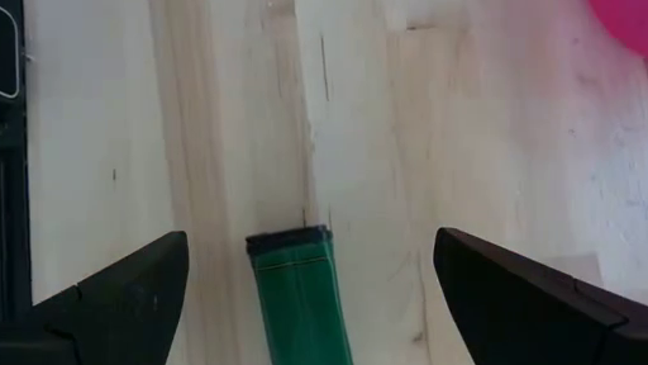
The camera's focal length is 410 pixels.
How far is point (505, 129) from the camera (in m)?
0.21
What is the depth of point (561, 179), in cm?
20.3
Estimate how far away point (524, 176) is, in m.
0.20
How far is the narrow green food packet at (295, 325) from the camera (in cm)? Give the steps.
True size ~ 2.6 cm
Edges: (266, 331), (342, 317)
Apparent size = sqrt((342 - 266)**2 + (331 - 317)**2) = 77 px
Distance from the camera = focal length * true size / apparent size = 410 * 2.6 / 77 = 13.8 cm
